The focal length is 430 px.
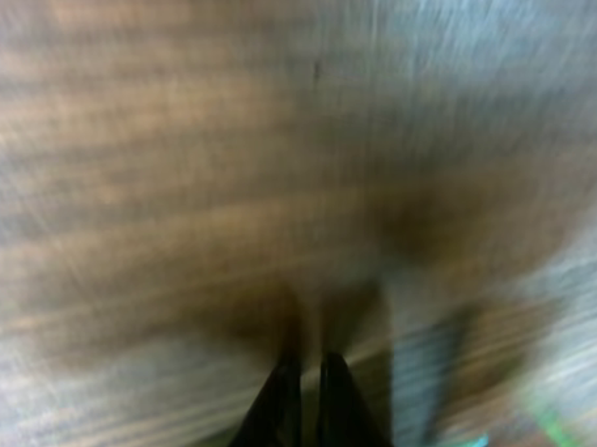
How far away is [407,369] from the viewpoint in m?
0.114

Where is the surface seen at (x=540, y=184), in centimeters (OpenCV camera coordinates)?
(5.3, -0.8, 9.1)

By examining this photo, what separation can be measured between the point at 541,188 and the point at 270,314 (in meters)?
0.065

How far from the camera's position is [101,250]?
0.066 metres

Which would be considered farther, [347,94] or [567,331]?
[567,331]

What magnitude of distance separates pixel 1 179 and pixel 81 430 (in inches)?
2.20

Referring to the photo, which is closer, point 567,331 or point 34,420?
point 34,420

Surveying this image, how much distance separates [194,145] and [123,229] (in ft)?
0.056

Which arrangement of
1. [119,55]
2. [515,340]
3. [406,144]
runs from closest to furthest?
[119,55] → [406,144] → [515,340]

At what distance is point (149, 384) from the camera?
8.5 cm

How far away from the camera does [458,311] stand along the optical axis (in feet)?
0.352

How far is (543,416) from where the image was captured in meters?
0.170

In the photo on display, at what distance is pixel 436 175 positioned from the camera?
80 millimetres

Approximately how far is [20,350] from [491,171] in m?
0.092

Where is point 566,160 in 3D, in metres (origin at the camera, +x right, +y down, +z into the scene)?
(0.058, -0.014, 0.090)

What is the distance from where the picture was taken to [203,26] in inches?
2.13

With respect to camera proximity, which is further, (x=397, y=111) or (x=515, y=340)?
(x=515, y=340)

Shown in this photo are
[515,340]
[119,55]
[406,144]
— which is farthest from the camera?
[515,340]

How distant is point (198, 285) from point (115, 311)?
0.047ft

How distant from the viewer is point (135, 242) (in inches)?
2.64

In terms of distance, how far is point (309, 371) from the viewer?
0.100 metres

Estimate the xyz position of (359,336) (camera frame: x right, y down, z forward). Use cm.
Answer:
(1.4, 2.7, 9.9)

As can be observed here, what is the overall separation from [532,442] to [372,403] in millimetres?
115
